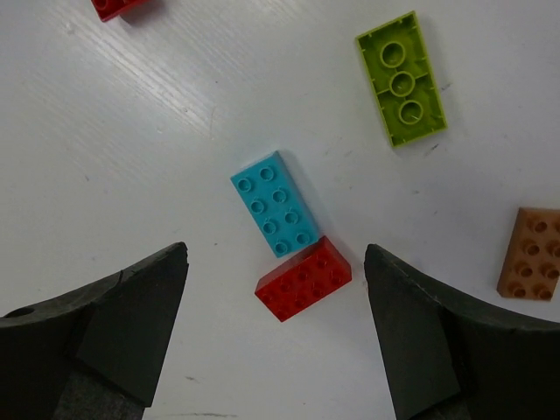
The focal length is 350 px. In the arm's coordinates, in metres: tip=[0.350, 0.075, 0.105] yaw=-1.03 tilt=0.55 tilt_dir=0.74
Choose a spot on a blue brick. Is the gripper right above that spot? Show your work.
Blue brick: pixel (276, 203)
Spot straight below the gripper: (293, 198)
Offset right in the image ≈ -0.011 m
Offset up in the image ≈ -0.003 m
Image right, in the arm's axes = (cos(yaw), sin(yaw)) = (cos(-1.03), sin(-1.03)) = (0.515, -0.857)
Image up, in the arm's axes = (-sin(yaw), cos(yaw)) = (0.857, 0.515)
Move = offset right × image right + offset up × image up = -0.011 × (0.515, -0.857) + (-0.003) × (0.857, 0.515) = (-0.008, 0.008) m
New position = tip + move = (0.350, 0.075) + (-0.008, 0.008) = (0.342, 0.083) m
Distance to move = √((-0.008)² + 0.008²) = 0.011 m
Lined up (within 0.02 m)? 0.011 < 0.02, so yes
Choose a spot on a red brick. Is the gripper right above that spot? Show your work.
Red brick: pixel (303, 279)
Spot straight below the gripper: (293, 198)
Offset right in the image ≈ 0.006 m
Offset up in the image ≈ -0.057 m
Image right, in the arm's axes = (cos(yaw), sin(yaw)) = (cos(-1.03), sin(-1.03)) = (0.515, -0.857)
Image up, in the arm's axes = (-sin(yaw), cos(yaw)) = (0.857, 0.515)
Move = offset right × image right + offset up × image up = 0.006 × (0.515, -0.857) + (-0.057) × (0.857, 0.515) = (-0.046, -0.034) m
New position = tip + move = (0.350, 0.075) + (-0.046, -0.034) = (0.304, 0.041) m
Distance to move = √((-0.046)² + (-0.034)²) = 0.057 m
Lined up (within 0.02 m)? 0.057 ≥ 0.02, so no
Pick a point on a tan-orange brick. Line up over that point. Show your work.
Tan-orange brick: pixel (532, 254)
Spot straight below the gripper: (293, 198)
Offset right in the image ≈ 0.153 m
Offset up in the image ≈ -0.033 m
Image right, in the arm's axes = (cos(yaw), sin(yaw)) = (cos(-1.03), sin(-1.03)) = (0.515, -0.857)
Image up, in the arm's axes = (-sin(yaw), cos(yaw)) = (0.857, 0.515)
Move = offset right × image right + offset up × image up = 0.153 × (0.515, -0.857) + (-0.033) × (0.857, 0.515) = (0.051, -0.148) m
New position = tip + move = (0.350, 0.075) + (0.051, -0.148) = (0.401, -0.073) m
Distance to move = √(0.051² + (-0.148)²) = 0.157 m
Lined up already (within 0.02 m)? 0.157 ≥ 0.02, so no
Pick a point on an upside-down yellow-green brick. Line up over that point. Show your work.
Upside-down yellow-green brick: pixel (402, 78)
Spot straight below the gripper: (293, 198)
Offset right in the image ≈ 0.059 m
Offset up in the image ≈ 0.072 m
Image right, in the arm's axes = (cos(yaw), sin(yaw)) = (cos(-1.03), sin(-1.03)) = (0.515, -0.857)
Image up, in the arm's axes = (-sin(yaw), cos(yaw)) = (0.857, 0.515)
Move = offset right × image right + offset up × image up = 0.059 × (0.515, -0.857) + 0.072 × (0.857, 0.515) = (0.092, -0.013) m
New position = tip + move = (0.350, 0.075) + (0.092, -0.013) = (0.442, 0.062) m
Distance to move = √(0.092² + (-0.013)²) = 0.093 m
Lined up already (within 0.02 m)? 0.093 ≥ 0.02, so no
